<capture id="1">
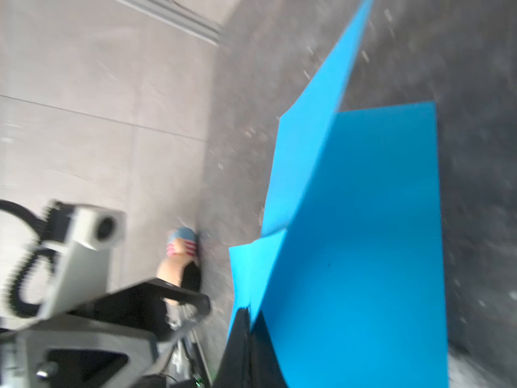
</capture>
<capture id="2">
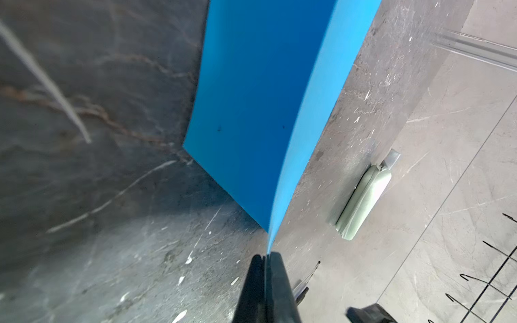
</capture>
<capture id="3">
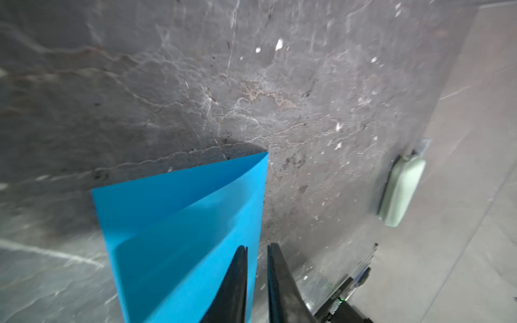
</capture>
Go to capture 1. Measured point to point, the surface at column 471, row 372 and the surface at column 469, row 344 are 1.2 centimetres apart.
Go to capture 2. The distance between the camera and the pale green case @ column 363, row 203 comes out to 47.8 centimetres.
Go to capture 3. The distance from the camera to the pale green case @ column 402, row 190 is 39.8 centimetres.
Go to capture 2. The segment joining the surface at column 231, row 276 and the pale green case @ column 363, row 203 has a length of 38.5 centimetres.
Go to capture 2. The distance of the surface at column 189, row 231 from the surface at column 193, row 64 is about 6.7 centimetres.
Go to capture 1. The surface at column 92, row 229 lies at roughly 17.0 centimetres from the camera.
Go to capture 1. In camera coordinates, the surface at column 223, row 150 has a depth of 46.2 centimetres.
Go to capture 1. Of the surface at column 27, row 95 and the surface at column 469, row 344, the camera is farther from the surface at column 27, row 95.
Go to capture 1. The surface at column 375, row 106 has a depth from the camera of 17.0 centimetres.
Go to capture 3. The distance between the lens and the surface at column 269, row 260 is 8.5 centimetres.
